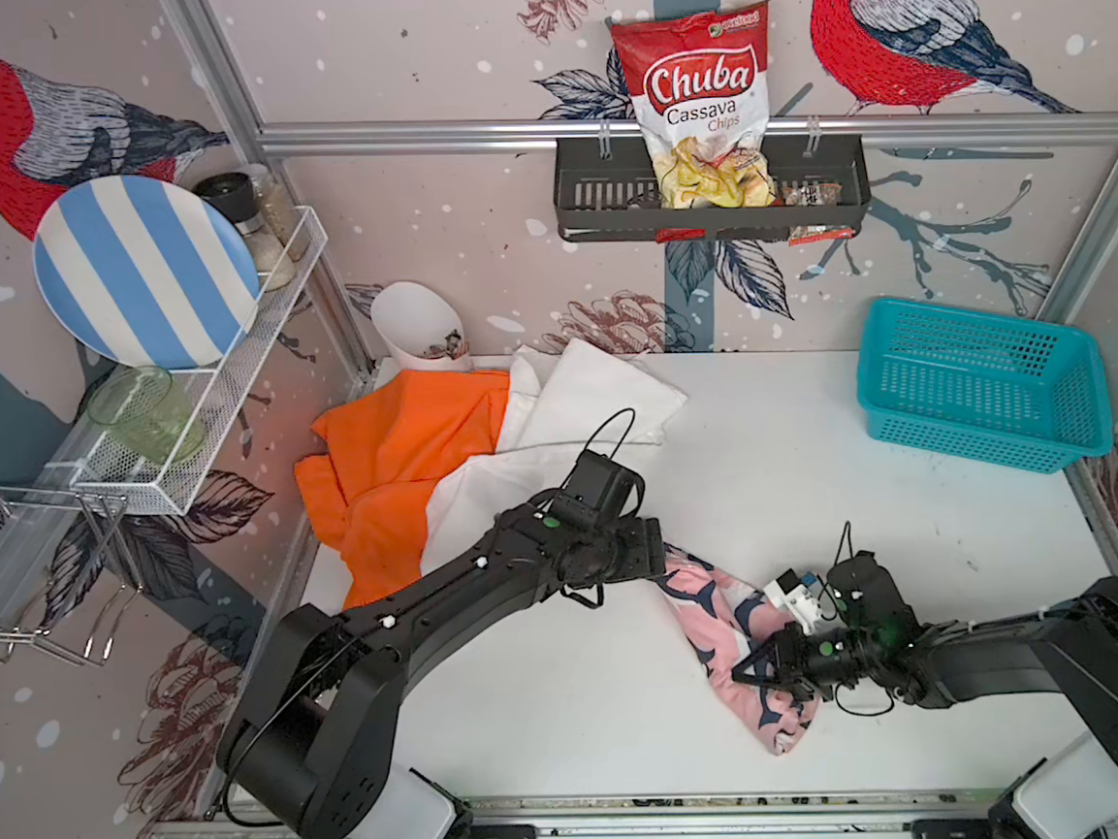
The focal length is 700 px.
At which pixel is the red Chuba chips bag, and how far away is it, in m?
(701, 111), 0.829 m
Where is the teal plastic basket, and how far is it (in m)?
(1020, 396), 1.174 m
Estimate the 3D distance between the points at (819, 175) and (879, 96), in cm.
13.4
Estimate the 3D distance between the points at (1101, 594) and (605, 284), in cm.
86.1
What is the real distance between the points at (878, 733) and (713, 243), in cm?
74.5
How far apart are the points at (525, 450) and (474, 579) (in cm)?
50.9
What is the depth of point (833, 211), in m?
0.911
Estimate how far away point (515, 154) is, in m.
1.013
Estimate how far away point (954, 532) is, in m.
1.001
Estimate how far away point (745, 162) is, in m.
0.896
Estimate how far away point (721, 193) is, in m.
0.875
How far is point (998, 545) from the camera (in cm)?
100.9
